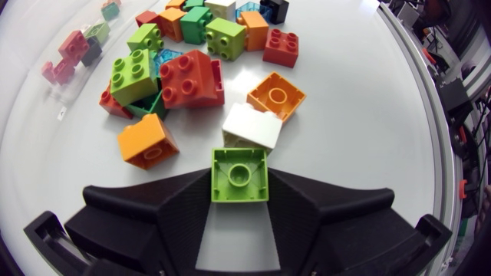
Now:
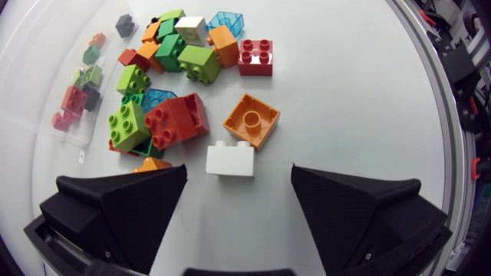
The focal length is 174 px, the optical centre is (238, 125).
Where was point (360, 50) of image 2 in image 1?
[369, 67]
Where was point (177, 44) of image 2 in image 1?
[205, 15]
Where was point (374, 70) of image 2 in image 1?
[380, 86]
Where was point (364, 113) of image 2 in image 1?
[371, 120]
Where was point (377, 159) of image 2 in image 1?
[381, 163]
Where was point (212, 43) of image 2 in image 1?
[242, 22]
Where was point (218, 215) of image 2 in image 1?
hidden
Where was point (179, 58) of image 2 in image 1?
[208, 26]
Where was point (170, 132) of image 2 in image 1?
[193, 83]
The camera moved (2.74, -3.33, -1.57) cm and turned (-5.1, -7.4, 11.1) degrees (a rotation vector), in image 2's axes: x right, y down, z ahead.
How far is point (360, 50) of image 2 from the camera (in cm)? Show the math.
Match in image 1: (369, 67)
Lens distortion: too large to triangulate
Depth by eye ≈ 15.7 cm
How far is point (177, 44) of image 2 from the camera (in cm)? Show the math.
Match in image 1: (205, 15)
Lens distortion: too large to triangulate
Depth by eye ≈ 16.1 cm
